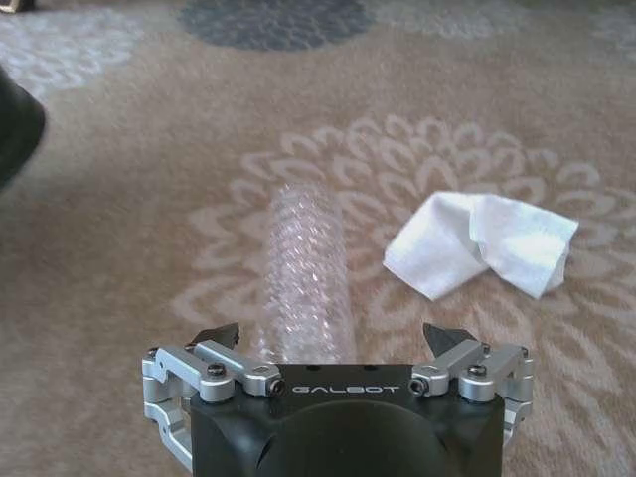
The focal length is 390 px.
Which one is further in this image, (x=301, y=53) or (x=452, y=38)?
(x=452, y=38)

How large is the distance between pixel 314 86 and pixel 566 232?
1.209 ft

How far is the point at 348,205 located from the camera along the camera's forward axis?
1.213 feet

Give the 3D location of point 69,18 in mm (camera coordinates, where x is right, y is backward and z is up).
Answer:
(-446, -705, 407)

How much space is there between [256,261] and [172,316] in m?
0.078

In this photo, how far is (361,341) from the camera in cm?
27.4

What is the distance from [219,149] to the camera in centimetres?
43.0

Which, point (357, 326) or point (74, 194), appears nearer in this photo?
point (357, 326)

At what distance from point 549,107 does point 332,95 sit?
0.283m

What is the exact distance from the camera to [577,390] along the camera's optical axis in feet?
0.824

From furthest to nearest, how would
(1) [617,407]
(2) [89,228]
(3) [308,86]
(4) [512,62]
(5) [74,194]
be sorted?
1. (4) [512,62]
2. (3) [308,86]
3. (5) [74,194]
4. (2) [89,228]
5. (1) [617,407]

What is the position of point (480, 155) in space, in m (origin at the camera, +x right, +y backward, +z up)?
(0.185, -0.428, 0.094)

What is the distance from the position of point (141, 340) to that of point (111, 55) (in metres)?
0.523

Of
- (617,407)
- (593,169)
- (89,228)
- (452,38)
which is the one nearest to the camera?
(617,407)

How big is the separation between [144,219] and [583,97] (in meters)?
0.576

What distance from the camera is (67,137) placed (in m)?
0.443

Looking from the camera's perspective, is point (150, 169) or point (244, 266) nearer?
point (244, 266)

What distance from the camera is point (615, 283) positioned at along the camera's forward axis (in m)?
0.311

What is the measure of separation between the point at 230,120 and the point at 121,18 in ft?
1.428

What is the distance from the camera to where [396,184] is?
39.2cm

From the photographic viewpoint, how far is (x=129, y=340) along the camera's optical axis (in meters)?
0.272

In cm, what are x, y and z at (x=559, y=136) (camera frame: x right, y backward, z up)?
(29.3, -45.7, 12.4)

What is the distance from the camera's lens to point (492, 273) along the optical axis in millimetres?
316
